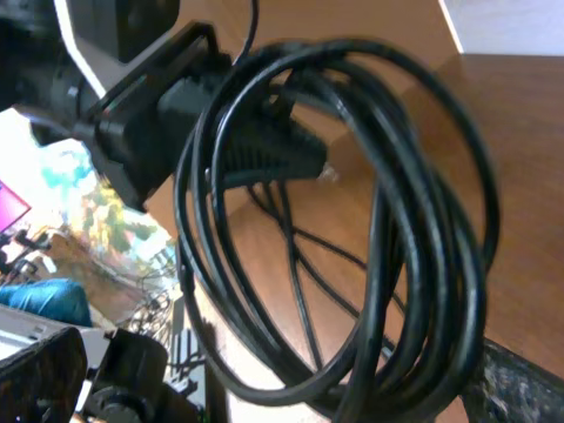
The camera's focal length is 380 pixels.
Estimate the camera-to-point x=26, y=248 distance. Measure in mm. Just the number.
1920
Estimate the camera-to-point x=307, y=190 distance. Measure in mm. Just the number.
806
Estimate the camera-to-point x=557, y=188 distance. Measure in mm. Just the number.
452
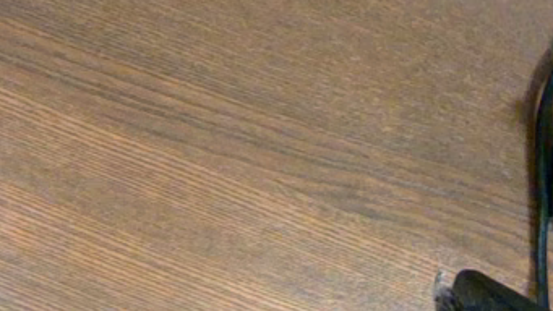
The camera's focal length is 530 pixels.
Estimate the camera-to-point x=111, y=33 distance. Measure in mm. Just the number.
273
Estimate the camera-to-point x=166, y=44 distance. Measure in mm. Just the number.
279
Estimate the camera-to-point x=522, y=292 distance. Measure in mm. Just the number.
314
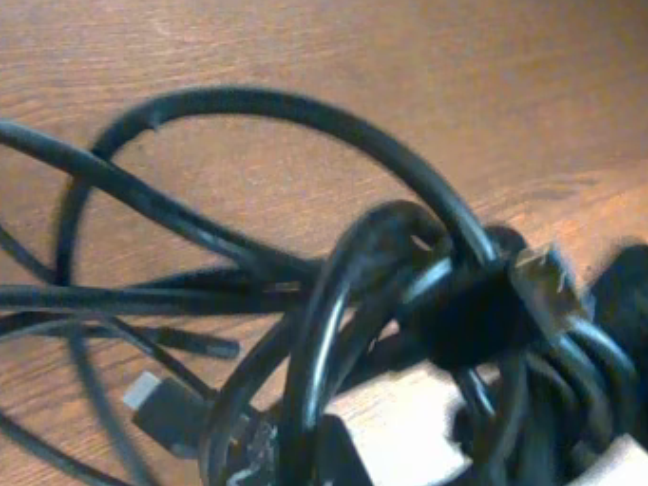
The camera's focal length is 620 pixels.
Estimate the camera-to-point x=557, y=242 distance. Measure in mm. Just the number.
520
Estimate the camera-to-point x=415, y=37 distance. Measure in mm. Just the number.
548
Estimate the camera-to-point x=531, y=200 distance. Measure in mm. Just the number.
526
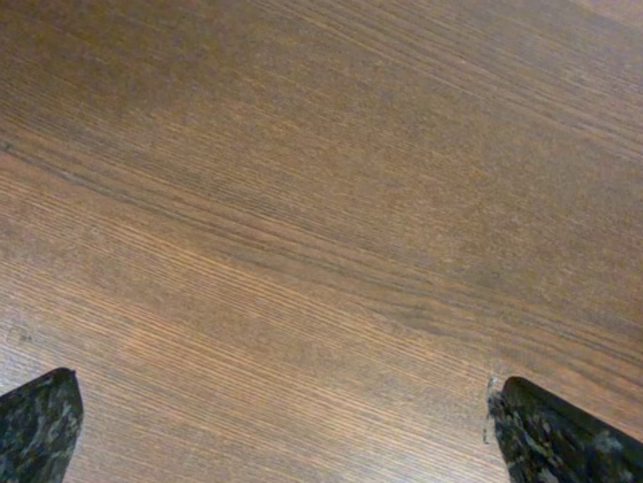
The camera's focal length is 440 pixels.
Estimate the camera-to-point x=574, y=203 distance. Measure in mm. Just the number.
319
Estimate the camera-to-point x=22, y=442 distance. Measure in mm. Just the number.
70
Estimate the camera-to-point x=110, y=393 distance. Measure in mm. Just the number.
252
